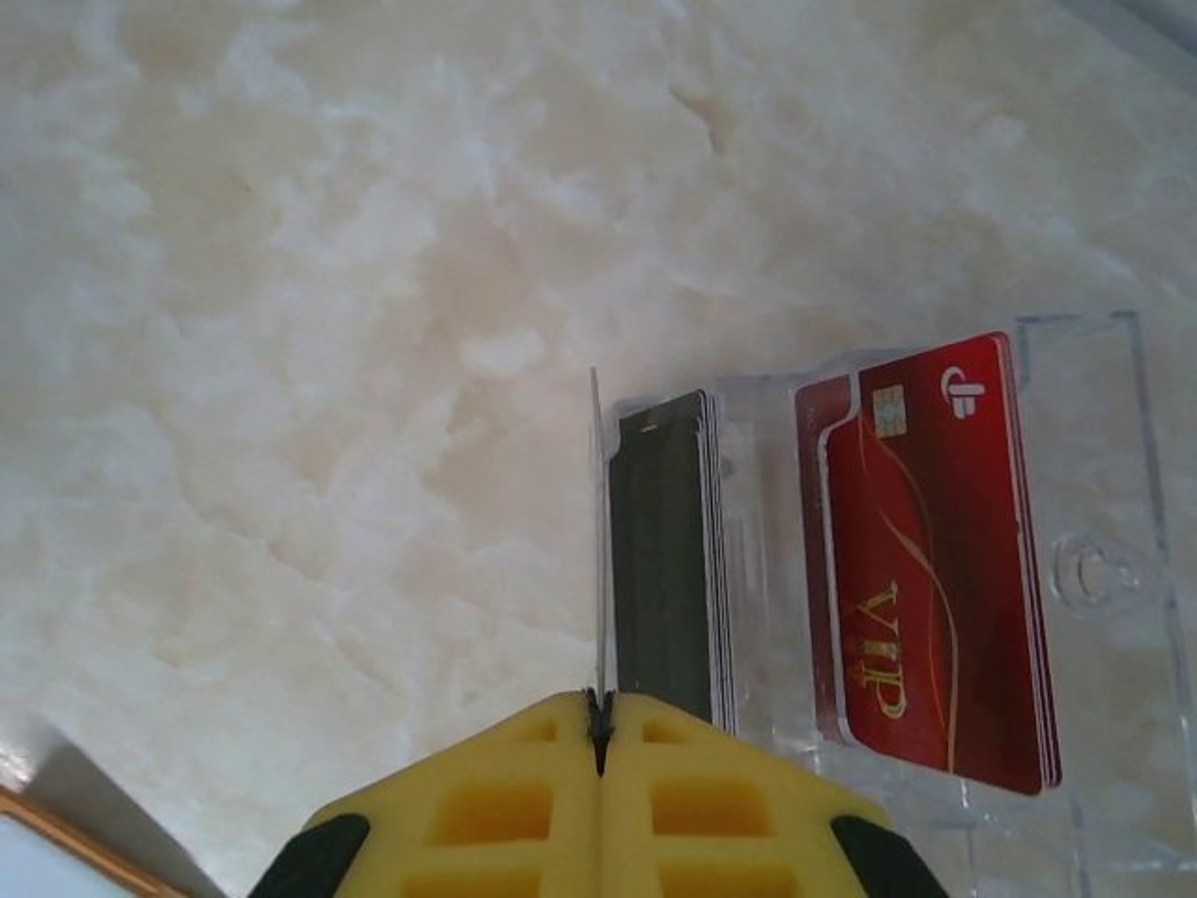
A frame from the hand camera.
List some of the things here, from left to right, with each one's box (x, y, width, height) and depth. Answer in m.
1. clear plastic card holder: [716, 312, 481, 584], 0.223 m
2. red VIP card: [797, 333, 262, 460], 0.151 m

